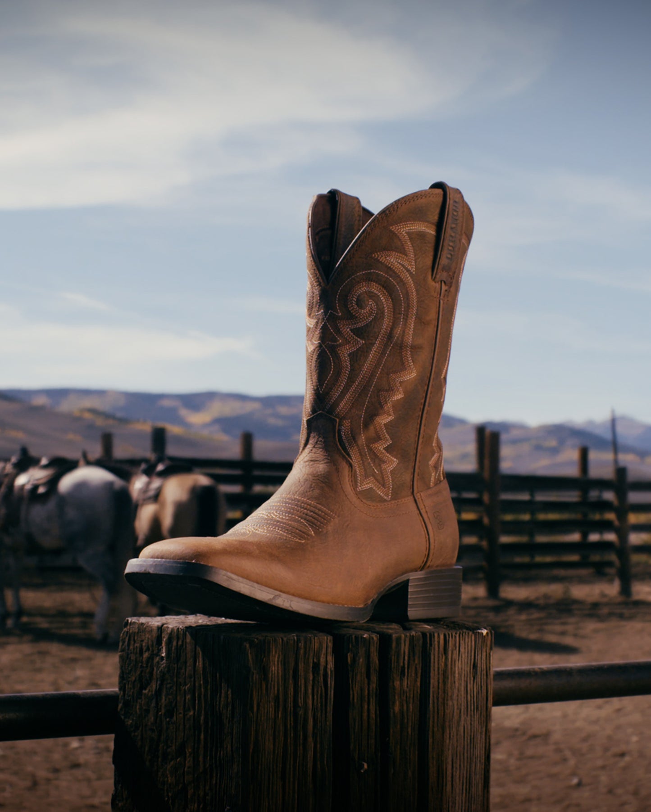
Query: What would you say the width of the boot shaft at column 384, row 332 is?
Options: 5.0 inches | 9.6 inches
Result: 5.0 inches
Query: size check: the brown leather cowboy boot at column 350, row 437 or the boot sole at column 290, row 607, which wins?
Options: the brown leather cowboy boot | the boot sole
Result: the brown leather cowboy boot
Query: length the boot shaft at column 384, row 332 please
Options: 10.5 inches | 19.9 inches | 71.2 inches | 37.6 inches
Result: 10.5 inches
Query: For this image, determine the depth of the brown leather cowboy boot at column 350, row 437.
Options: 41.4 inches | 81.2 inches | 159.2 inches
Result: 41.4 inches
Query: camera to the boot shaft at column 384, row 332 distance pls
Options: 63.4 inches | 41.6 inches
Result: 41.6 inches
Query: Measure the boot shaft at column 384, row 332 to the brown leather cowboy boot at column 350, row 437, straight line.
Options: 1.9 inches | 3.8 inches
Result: 3.8 inches
